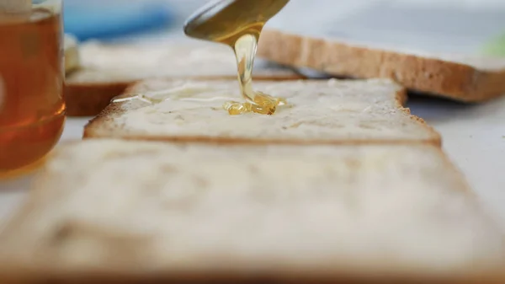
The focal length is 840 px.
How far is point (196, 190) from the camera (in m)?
0.208
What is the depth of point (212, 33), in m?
0.270
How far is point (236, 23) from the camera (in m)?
0.268
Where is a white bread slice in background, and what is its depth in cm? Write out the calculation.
Position in the image: (286, 125)
Endpoints: (99, 115), (438, 135)
Span in pixels = √((438 − 99)² + (135 − 115)²) = 340 px
True span ≈ 10.5 cm
Depth = focal length × true span / span in pixels = 840 × 10.5 / 340 = 25.9 cm
